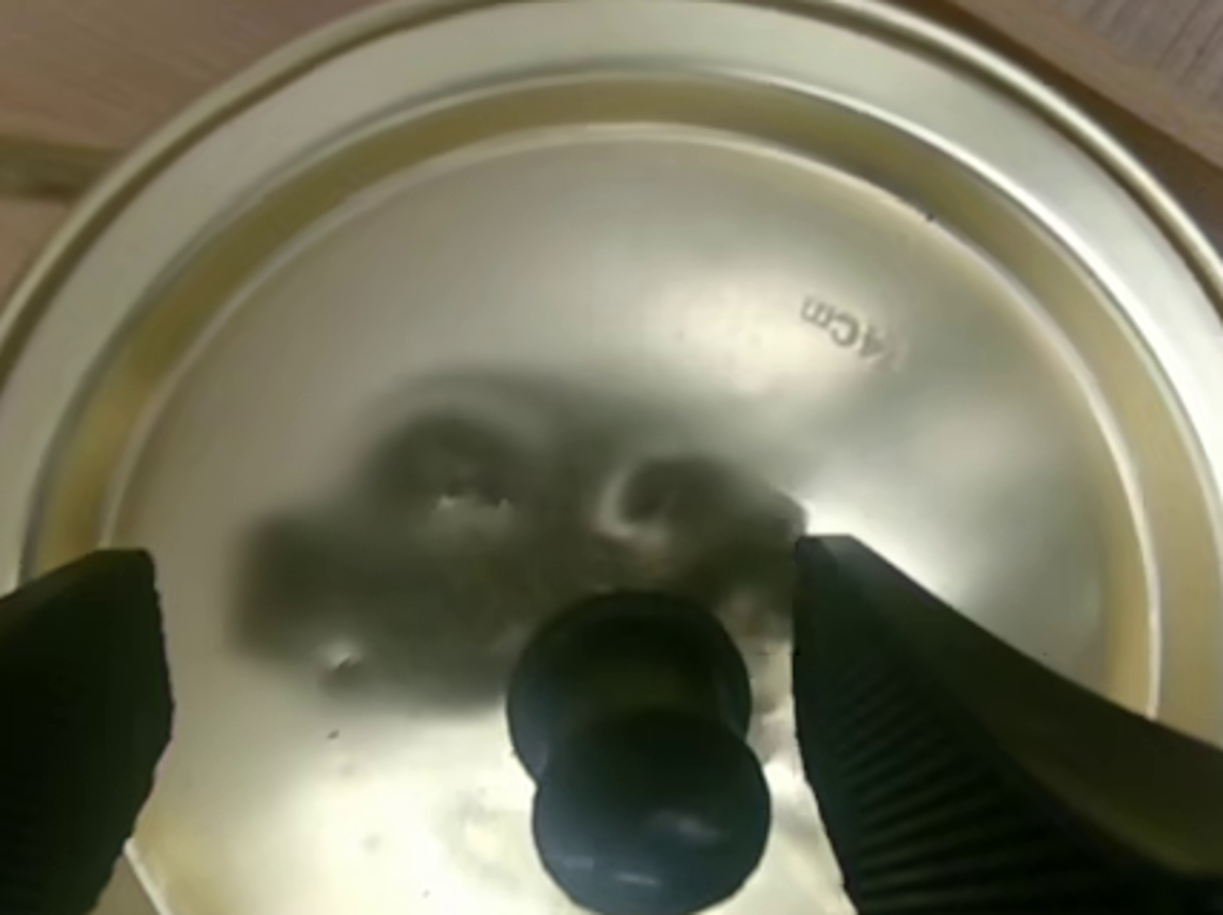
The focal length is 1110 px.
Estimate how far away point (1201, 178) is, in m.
0.189
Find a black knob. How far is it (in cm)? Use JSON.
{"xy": [628, 708], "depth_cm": 10.8}
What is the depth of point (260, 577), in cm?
12.8
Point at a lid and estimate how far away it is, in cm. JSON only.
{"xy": [560, 286], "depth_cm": 12.5}
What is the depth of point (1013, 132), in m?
0.129
